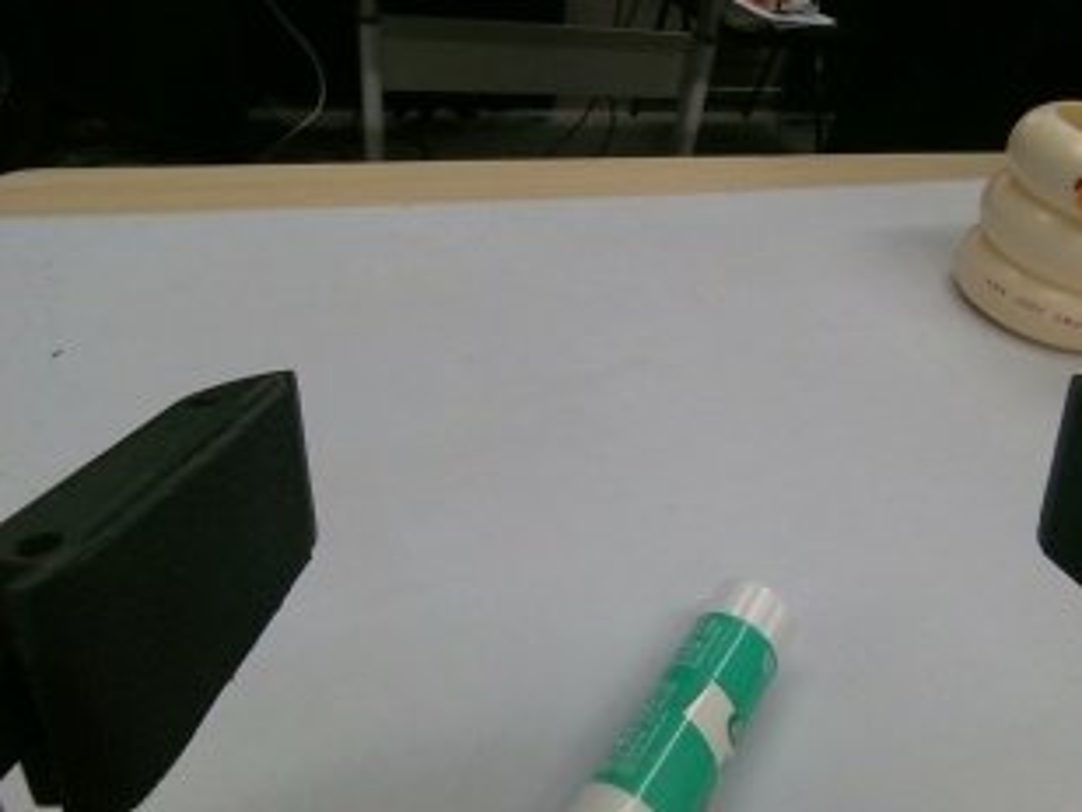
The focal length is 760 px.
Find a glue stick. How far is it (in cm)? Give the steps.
Pixel: (656, 775)
Edges: (657, 691), (735, 744)
Size in the image = sqrt((735 - 657)**2 + (744 - 691)**2) = 94 px
True size ~ 2.2 cm
Distance from the camera = focal length * true size / size in the image = 760 * 2.2 / 94 = 17.8 cm
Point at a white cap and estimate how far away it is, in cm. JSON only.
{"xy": [744, 600], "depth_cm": 21.0}
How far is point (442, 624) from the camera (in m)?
0.217
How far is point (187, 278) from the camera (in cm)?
32.4
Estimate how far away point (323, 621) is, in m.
0.211
